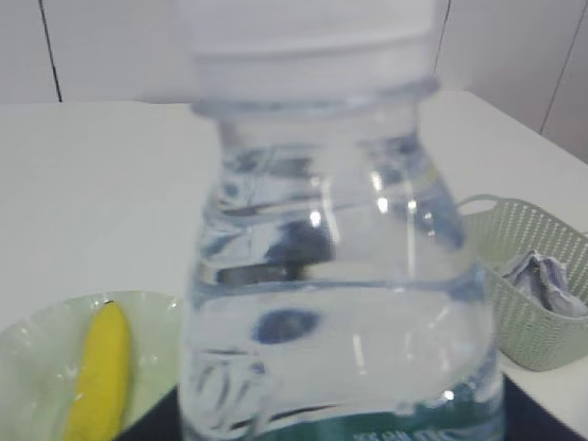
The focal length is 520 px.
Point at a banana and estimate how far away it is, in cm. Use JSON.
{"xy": [94, 420], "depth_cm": 39.5}
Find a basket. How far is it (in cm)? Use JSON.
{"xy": [540, 339], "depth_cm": 51.6}
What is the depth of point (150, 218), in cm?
70.9
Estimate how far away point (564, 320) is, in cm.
49.2
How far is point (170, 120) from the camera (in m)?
0.97
